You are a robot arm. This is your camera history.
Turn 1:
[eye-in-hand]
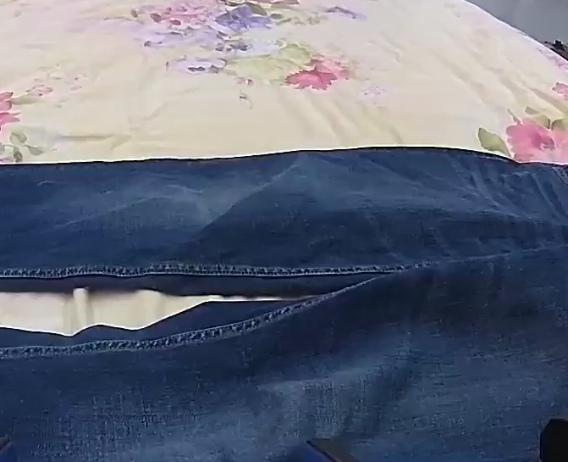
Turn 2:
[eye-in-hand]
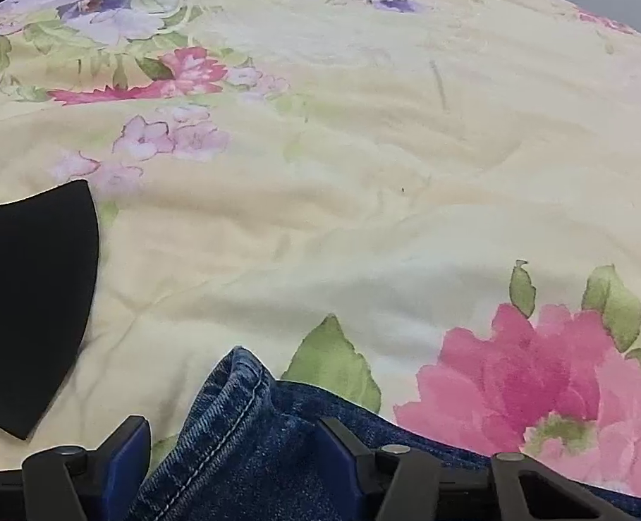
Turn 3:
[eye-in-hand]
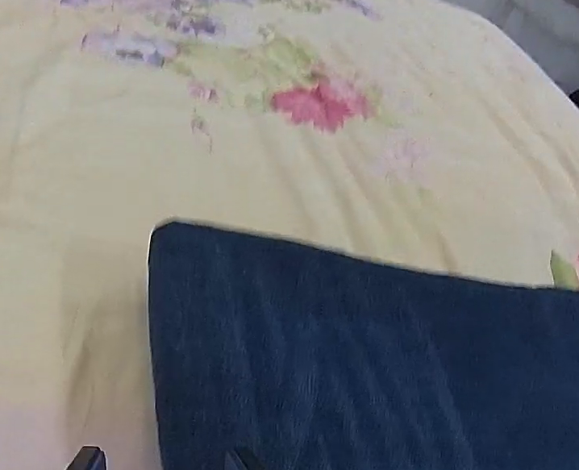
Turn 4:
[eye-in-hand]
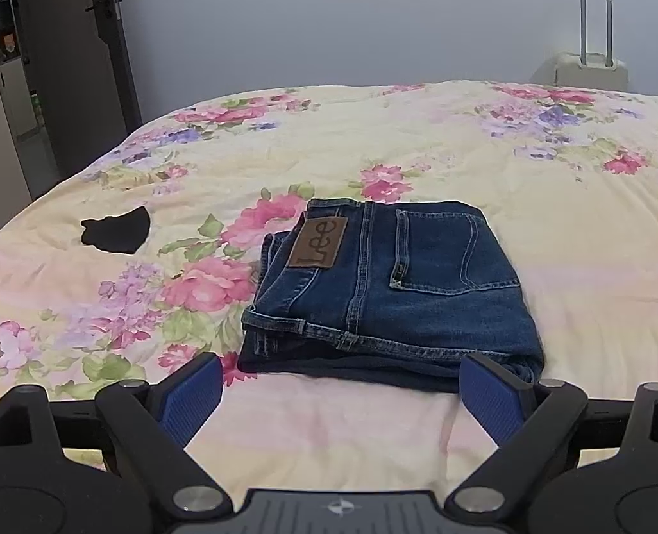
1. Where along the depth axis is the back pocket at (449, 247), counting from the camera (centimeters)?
About 49.7 cm.
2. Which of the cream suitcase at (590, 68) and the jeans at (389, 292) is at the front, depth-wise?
The jeans.
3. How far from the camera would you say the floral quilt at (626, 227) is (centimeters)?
About 53.7 cm.
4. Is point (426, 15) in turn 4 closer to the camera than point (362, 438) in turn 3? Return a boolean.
False
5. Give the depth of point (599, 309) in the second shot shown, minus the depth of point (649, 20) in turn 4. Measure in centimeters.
-151.0 cm.
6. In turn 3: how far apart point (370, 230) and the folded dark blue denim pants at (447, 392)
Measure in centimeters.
About 13.1 cm.
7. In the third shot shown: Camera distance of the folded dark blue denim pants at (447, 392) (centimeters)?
About 28.6 cm.
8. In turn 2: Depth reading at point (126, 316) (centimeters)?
About 20.0 cm.
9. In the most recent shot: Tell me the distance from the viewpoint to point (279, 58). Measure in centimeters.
About 227.0 cm.
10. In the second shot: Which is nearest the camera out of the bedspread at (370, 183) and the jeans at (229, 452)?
The jeans.
